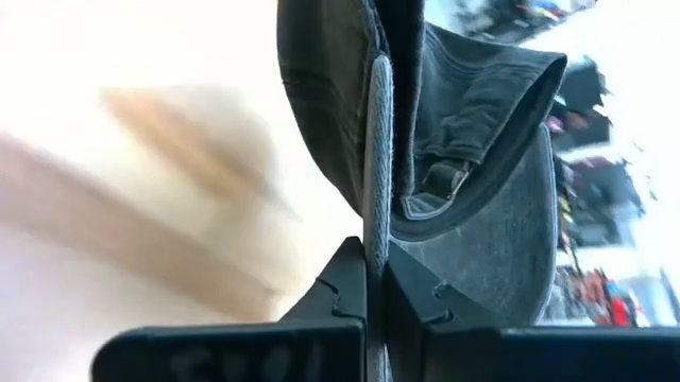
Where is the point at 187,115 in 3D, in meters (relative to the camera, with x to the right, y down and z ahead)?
(-0.070, -0.036, 0.154)

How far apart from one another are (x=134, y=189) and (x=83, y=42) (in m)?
0.06

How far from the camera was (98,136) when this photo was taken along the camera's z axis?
12.2 cm

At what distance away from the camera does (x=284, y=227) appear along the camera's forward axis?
19.4 cm

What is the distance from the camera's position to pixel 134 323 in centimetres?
12.1

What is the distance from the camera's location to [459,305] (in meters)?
0.07

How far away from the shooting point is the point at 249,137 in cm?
18.4

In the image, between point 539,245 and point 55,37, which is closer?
point 55,37

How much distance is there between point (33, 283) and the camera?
0.330 ft

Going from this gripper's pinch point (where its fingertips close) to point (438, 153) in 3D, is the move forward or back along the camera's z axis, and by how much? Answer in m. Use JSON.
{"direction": "forward", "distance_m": 0.044}

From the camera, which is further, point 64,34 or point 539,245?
point 539,245

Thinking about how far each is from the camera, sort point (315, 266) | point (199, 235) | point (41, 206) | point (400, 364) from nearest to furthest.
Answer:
point (400, 364), point (41, 206), point (199, 235), point (315, 266)

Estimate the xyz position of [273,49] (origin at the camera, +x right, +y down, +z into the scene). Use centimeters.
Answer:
(-4.3, -9.0, 21.3)

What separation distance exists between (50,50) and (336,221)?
0.17 m

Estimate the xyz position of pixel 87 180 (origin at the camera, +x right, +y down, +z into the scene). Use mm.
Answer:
(-88, -5, 117)

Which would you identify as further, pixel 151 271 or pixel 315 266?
pixel 315 266

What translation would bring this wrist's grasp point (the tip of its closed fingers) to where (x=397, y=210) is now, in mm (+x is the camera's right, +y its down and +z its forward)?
(11, -13, 20)

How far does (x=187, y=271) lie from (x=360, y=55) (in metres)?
0.11

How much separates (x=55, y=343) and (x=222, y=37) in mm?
150

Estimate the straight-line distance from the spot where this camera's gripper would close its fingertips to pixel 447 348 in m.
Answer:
0.06

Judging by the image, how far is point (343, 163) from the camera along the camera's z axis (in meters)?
0.12

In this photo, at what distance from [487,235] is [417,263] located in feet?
0.29

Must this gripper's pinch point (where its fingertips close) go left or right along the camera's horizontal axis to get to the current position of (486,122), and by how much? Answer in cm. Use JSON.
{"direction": "right", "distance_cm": 5.3}

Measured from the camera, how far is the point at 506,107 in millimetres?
149

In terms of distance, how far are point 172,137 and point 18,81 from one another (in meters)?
0.05

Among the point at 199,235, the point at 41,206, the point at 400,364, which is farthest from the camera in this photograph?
the point at 199,235

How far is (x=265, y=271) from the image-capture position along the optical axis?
17.7 centimetres
